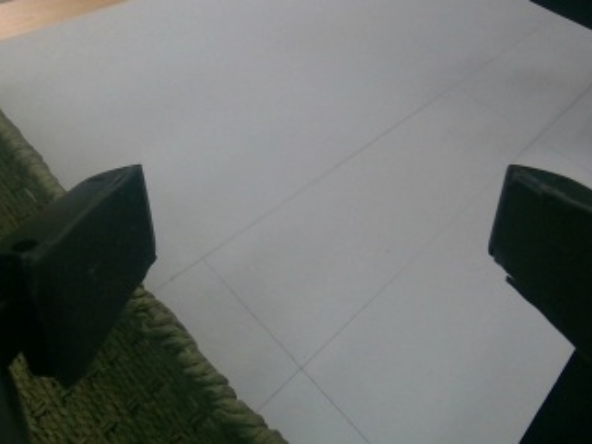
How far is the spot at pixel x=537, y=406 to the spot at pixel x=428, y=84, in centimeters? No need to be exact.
Approximately 30 centimeters.
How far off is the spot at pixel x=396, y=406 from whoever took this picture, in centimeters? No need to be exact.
22 centimeters.
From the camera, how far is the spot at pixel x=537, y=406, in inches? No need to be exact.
That's 9 inches.
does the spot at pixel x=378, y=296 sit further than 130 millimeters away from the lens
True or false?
True.
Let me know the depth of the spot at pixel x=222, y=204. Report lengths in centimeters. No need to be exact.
29 centimeters, roughly.
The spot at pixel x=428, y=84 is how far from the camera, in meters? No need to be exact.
The depth is 0.40 meters.
